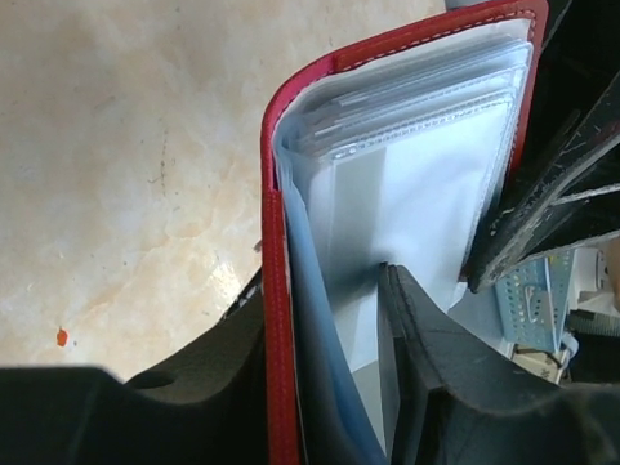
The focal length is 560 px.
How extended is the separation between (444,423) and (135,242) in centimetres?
23.0

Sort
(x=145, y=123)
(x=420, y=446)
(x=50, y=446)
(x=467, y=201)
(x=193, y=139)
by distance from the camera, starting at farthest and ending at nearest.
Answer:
(x=193, y=139) > (x=145, y=123) > (x=467, y=201) > (x=420, y=446) > (x=50, y=446)

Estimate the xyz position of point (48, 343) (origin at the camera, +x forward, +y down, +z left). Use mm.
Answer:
(237, 45, 107)

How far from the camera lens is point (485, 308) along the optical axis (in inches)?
31.26

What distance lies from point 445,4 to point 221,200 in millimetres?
510

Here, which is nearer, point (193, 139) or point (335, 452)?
point (335, 452)

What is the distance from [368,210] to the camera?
132 mm

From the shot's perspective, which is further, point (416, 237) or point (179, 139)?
point (179, 139)

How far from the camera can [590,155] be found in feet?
0.520

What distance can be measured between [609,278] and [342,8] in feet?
3.637

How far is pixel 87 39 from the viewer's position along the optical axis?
24.2cm

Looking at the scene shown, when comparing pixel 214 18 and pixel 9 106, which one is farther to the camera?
pixel 214 18

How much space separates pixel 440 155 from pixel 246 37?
235 mm

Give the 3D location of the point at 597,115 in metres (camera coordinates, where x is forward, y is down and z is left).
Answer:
(0.157, -0.035, -0.085)

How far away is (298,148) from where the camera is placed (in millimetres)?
115

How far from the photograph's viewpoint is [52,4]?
228 mm

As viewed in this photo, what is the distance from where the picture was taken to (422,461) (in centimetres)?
7.6

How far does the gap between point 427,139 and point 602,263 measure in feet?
4.389

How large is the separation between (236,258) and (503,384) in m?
0.269

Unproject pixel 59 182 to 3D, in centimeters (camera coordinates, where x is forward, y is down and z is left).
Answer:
(23.7, -2.1, 10.4)

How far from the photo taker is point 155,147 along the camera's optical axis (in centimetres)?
27.9

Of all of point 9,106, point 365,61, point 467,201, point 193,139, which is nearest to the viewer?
point 365,61

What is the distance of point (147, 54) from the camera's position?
271 millimetres
